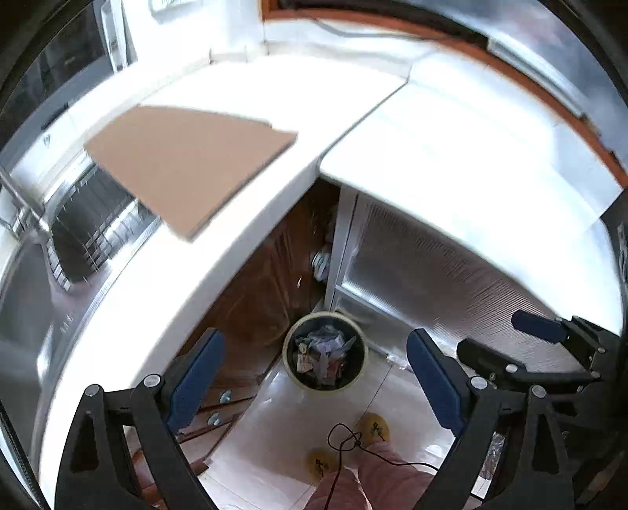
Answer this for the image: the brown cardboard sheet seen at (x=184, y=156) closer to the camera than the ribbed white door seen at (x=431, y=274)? yep
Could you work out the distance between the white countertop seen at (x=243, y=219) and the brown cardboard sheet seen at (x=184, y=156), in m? 0.129m
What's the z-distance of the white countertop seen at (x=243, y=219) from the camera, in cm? 19.2cm
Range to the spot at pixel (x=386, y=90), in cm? 33.2cm
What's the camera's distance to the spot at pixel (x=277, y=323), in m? 0.519m
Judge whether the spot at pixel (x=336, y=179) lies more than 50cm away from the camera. nope
